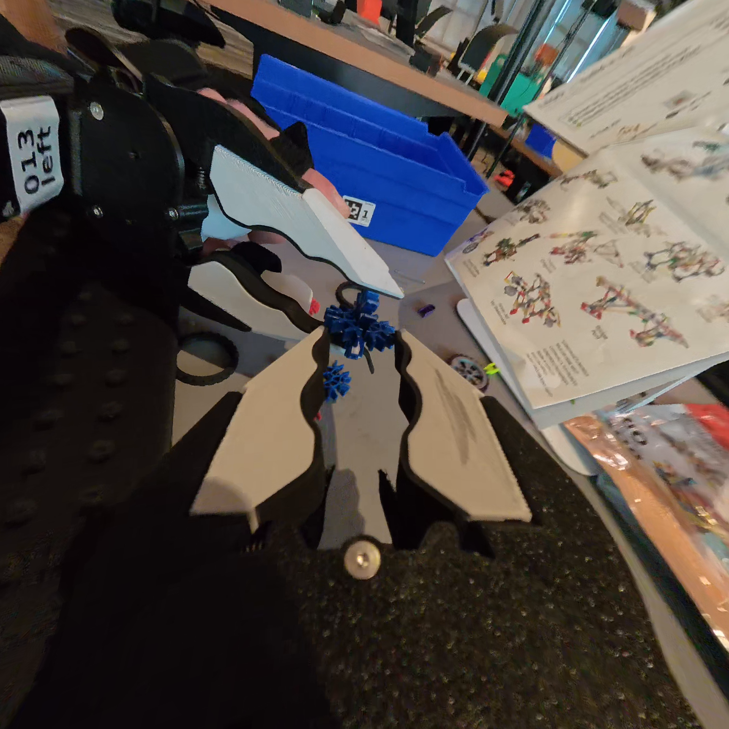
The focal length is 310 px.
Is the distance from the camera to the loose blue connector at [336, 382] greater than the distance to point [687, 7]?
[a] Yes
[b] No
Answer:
[b]
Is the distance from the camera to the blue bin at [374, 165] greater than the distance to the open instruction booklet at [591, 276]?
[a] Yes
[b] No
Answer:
[a]
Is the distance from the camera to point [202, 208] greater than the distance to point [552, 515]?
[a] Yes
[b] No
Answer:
[a]
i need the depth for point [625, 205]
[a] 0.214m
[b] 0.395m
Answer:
[a]
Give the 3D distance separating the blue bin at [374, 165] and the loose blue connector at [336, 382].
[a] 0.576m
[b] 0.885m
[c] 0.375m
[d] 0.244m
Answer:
[d]
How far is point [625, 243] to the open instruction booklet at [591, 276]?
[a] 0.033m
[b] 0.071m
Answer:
[a]
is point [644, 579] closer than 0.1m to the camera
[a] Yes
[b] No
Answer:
[b]
